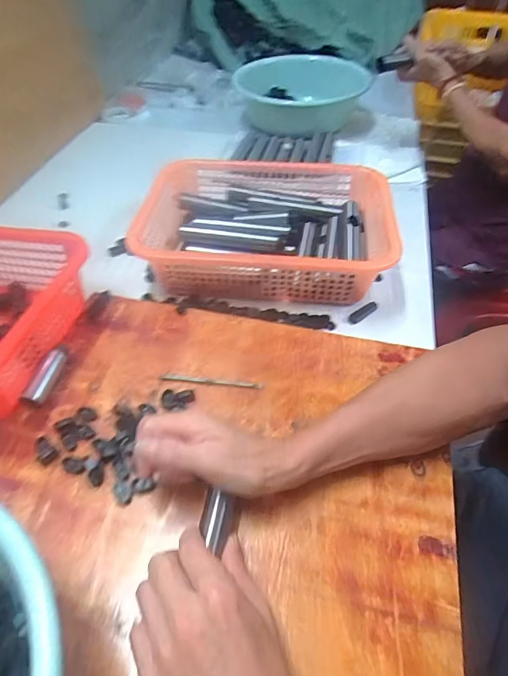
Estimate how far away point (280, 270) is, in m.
0.568
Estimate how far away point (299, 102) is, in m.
0.947
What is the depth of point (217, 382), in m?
0.470
